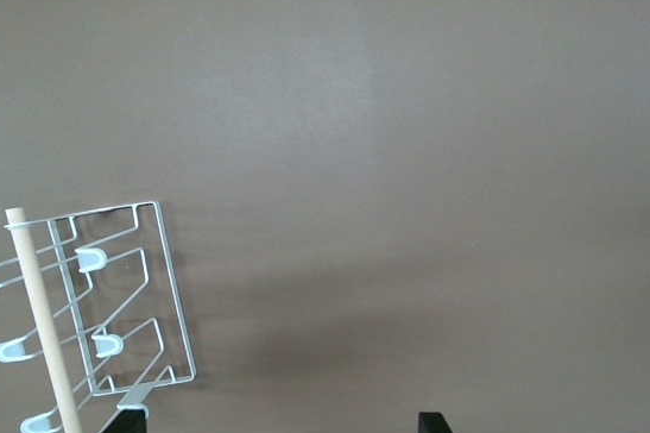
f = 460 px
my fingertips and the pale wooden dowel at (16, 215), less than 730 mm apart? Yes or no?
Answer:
Yes
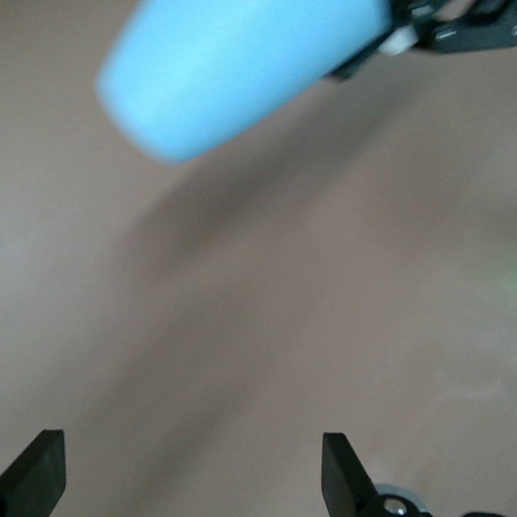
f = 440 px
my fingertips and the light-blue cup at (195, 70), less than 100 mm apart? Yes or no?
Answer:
No
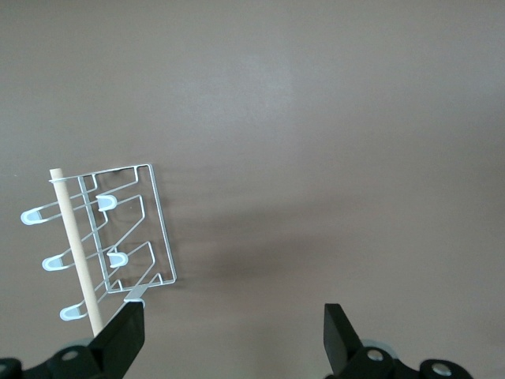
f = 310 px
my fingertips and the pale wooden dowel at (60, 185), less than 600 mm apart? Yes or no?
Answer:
Yes
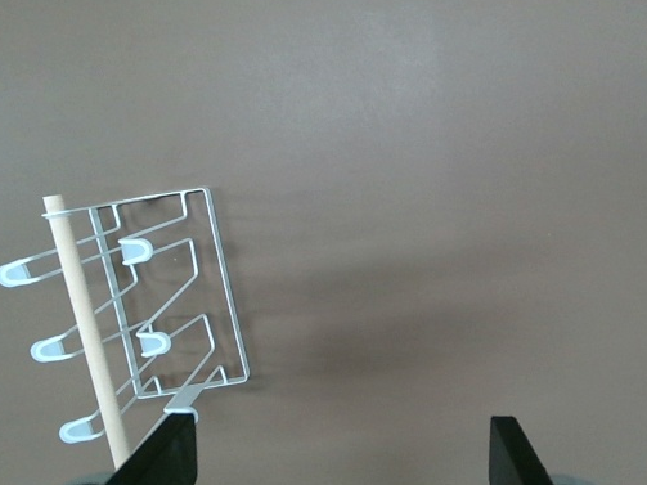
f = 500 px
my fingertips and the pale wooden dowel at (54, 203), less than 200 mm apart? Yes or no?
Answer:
No
